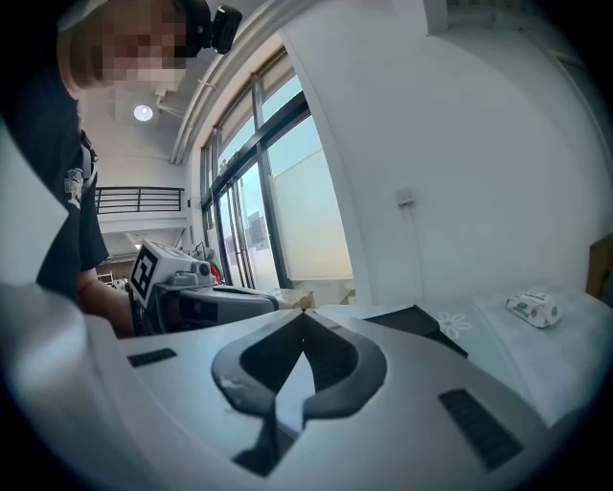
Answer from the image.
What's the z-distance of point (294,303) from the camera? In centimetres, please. 102.4 cm
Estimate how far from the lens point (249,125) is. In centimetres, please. 193.9 cm
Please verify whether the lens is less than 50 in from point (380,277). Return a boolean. true
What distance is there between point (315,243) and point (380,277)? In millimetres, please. 739 mm
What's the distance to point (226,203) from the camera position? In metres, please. 2.371 m
